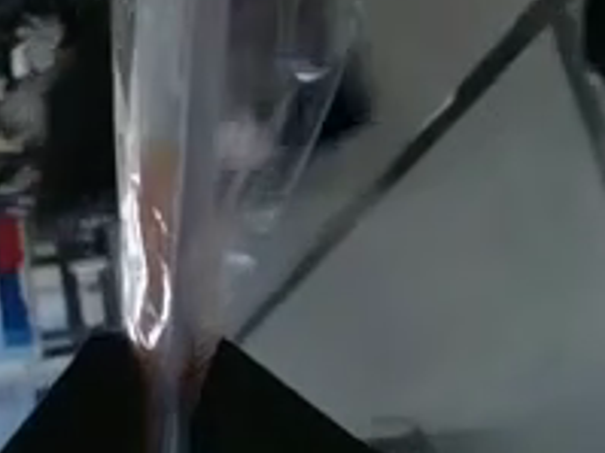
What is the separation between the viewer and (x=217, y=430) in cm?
8.5

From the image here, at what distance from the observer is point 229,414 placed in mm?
85

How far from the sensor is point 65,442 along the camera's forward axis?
75 mm

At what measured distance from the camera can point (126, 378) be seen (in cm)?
9.0

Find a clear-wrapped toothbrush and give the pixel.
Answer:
(193, 22)
